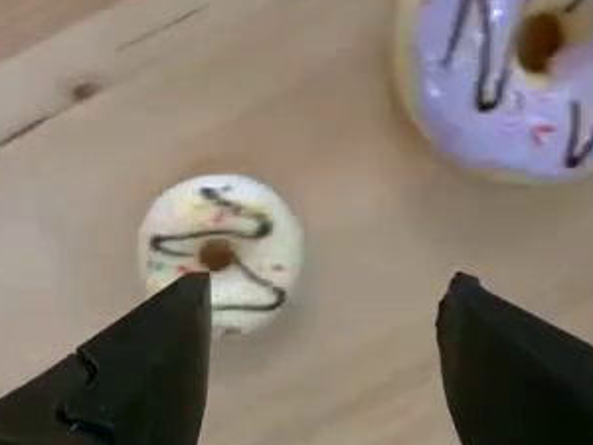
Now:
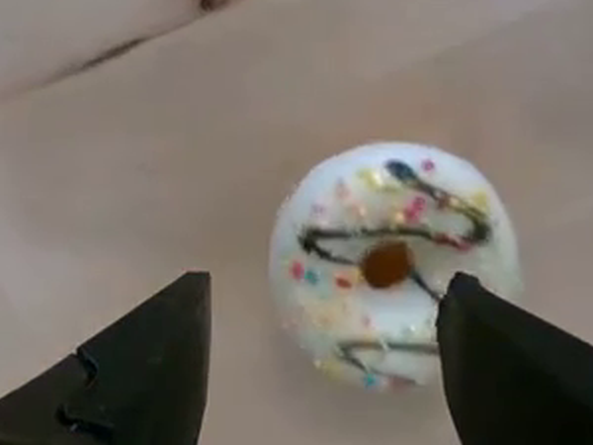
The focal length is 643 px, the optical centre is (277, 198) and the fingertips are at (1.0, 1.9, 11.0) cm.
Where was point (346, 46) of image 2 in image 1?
[174, 114]
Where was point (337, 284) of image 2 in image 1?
[177, 269]
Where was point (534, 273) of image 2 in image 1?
[318, 251]
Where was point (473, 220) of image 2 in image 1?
[258, 221]
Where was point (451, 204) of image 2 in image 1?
[242, 212]
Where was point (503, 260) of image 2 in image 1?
[286, 245]
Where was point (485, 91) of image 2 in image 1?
[269, 135]
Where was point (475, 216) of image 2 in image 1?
[260, 218]
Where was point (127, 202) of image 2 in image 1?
[41, 229]
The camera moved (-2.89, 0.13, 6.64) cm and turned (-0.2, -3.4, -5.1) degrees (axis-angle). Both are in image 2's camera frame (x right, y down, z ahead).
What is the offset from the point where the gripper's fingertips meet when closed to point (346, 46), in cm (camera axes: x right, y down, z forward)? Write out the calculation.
Match in image 1: (174, 114)
Lens distortion: small
Corrected for the turn = (174, 114) rotated by (0.2, 3.4, 5.1) degrees = (221, 105)
Disparity in x = 221 - 346 = -125 px
Pixels from centre = 221 - 277 = -56 px
Depth = (focal length × move right - pixels from centre × move ahead) / disparity = (643 × (-2.89) - (-56) × 6.64) / (-125) = (-1858.27 - (-371.84)) / (-125) = -1486.43 / (-125) = 11.9 cm
Right of the camera = (x - centre x) × depth / focal length = (346 - 277) × 11.9 / 643 = 1.3 cm
Down from the camera = (y - centre y) × depth / focal length = (46 - 198) × 11.9 / 643 = -2.8 cm
From the fingertips = (right, down, depth) - fingertips = (1.3, -2.8, 11.9) - (1.0, 1.9, 11.0) = (0.3, -4.7, 0.9) cm
Between the fingers? no
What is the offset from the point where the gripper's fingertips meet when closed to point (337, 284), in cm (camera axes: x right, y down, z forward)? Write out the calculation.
Match in image 1: (177, 269)
Lens distortion: small
Corrected for the turn = (177, 269) rotated by (0.2, 3.4, 5.1) degrees = (210, 259)
Disparity in x = 210 - 337 = -127 px
Pixels from centre = 210 - 277 = -67 px
Depth = (focal length × move right - pixels from centre × move ahead) / disparity = (643 × (-2.89) - (-67) × 6.64) / (-127) = (-1858.27 - (-444.88)) / (-127) = -1413.39 / (-127) = 11.1 cm
Right of the camera = (x - centre x) × depth / focal length = (337 - 277) × 11.1 / 643 = 1.0 cm
Down from the camera = (y - centre y) × depth / focal length = (284 - 198) × 11.1 / 643 = 1.5 cm
From the fingertips = (right, down, depth) - fingertips = (1.0, 1.5, 11.1) - (1.0, 1.9, 11.0) = (0.0, -0.4, 0.1) cm
Between the fingers? yes
